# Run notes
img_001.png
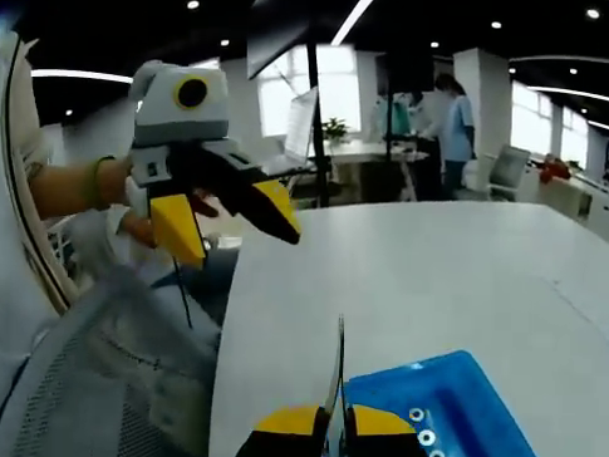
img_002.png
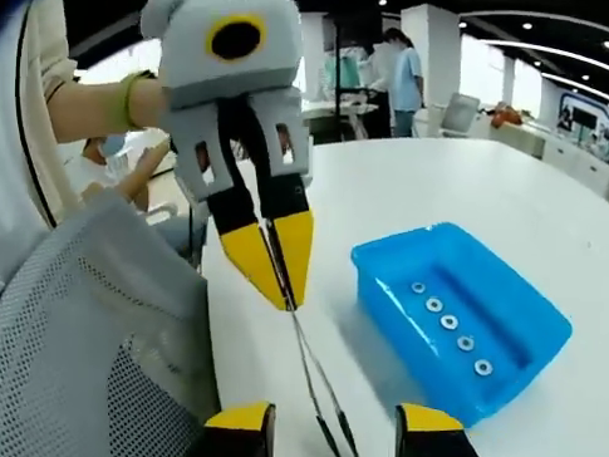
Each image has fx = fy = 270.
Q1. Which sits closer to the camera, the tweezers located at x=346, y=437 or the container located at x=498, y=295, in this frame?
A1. the tweezers

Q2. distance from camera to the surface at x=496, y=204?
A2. 383 mm

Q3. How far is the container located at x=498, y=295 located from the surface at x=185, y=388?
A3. 286 mm

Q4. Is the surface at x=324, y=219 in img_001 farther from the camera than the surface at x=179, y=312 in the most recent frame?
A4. yes

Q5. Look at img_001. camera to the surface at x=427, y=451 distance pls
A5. 144 mm

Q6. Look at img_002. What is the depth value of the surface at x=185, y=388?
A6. 178 mm

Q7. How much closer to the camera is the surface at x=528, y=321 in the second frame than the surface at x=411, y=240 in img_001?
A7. 372 mm

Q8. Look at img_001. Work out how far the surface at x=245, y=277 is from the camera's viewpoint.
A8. 446 mm

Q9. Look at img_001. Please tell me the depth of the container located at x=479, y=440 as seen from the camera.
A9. 134 mm

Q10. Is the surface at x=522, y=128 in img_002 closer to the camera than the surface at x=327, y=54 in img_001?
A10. yes

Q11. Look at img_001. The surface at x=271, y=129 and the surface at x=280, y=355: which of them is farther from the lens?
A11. the surface at x=271, y=129

